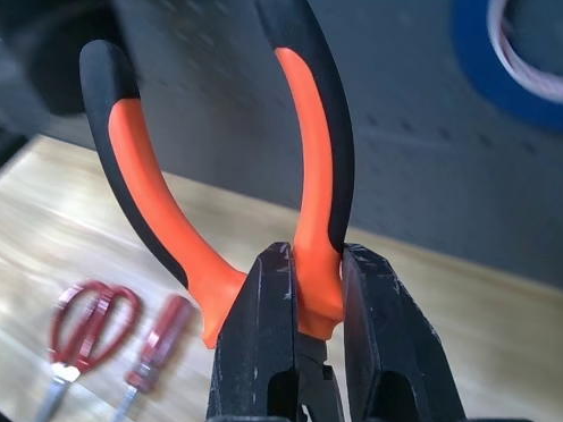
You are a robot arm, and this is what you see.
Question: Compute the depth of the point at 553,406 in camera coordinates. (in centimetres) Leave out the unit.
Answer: 29.3

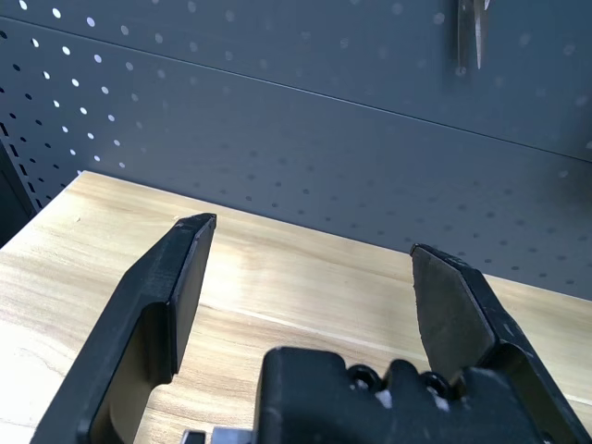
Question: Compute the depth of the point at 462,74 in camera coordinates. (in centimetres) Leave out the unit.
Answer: 21.5

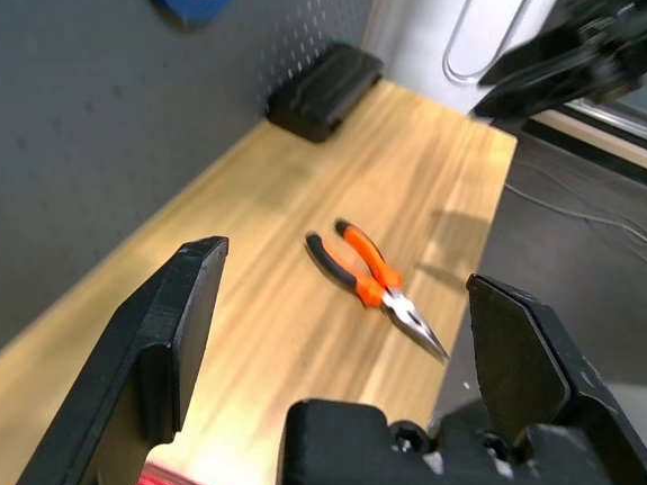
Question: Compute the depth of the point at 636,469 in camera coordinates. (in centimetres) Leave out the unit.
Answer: 6.6

